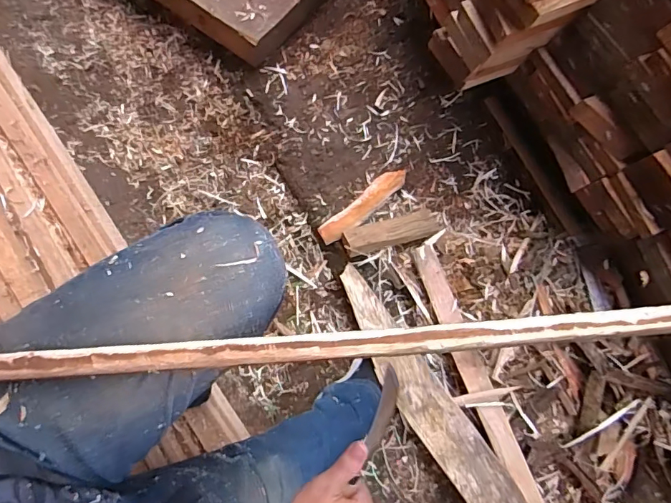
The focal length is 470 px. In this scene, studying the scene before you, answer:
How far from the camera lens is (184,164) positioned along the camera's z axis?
120.1 cm

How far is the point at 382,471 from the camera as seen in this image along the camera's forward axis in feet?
3.528

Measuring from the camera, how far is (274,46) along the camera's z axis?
1.193 m

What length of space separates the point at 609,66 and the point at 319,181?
60.0 cm

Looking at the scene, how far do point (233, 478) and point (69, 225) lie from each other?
56.1 cm

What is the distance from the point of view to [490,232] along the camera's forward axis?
116.8 cm

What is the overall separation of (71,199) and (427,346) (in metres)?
0.797

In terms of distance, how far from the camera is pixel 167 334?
382 mm

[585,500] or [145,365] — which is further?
[585,500]

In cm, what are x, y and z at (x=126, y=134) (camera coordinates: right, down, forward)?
(-54.2, -30.3, 115.6)

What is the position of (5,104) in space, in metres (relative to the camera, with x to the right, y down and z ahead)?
(-0.657, -0.293, 0.862)

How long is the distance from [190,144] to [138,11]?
0.479 m

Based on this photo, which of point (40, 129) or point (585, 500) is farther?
point (585, 500)

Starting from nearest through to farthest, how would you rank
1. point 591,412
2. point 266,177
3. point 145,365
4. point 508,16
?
point 145,365 < point 508,16 < point 591,412 < point 266,177

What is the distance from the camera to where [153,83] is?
1268 millimetres

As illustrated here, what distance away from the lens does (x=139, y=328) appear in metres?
0.381

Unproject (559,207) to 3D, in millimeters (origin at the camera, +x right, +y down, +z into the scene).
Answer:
(511, -103, 1153)

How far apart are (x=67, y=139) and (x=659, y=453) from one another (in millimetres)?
1497

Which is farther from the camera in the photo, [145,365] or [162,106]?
[162,106]

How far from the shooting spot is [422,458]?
1.084 metres

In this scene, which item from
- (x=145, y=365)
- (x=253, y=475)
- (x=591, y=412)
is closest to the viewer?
(x=145, y=365)

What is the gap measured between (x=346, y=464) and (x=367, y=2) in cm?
121.2

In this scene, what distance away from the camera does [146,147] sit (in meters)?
1.163
